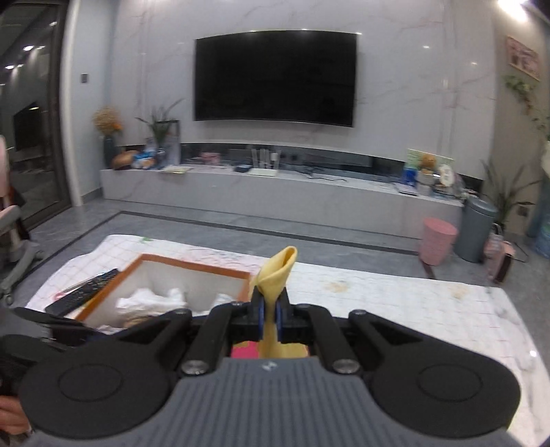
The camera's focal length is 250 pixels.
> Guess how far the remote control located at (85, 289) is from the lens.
around 0.45 m
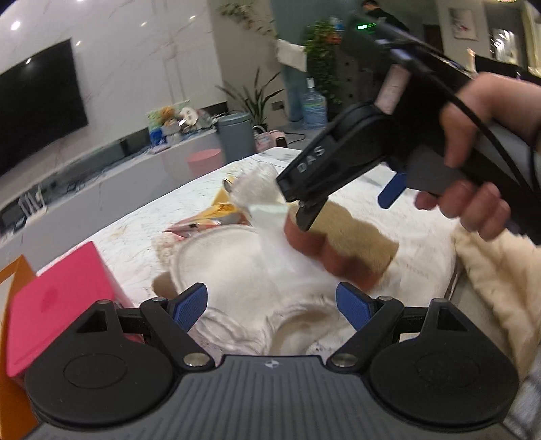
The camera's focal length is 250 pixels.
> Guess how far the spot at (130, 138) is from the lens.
around 1.55 m
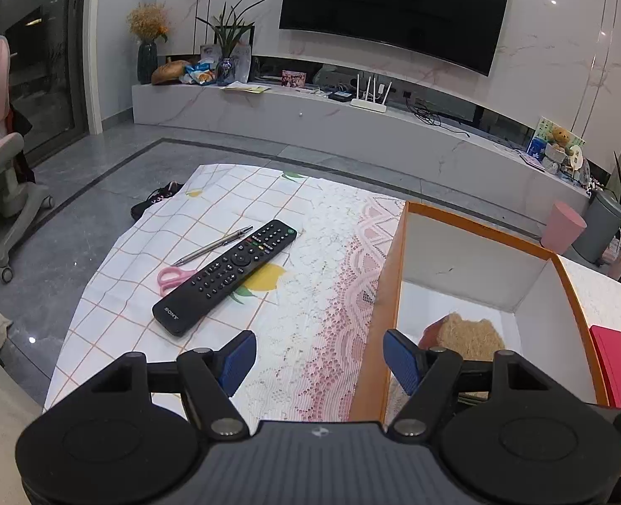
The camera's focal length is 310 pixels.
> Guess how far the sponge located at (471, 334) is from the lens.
around 0.19 m
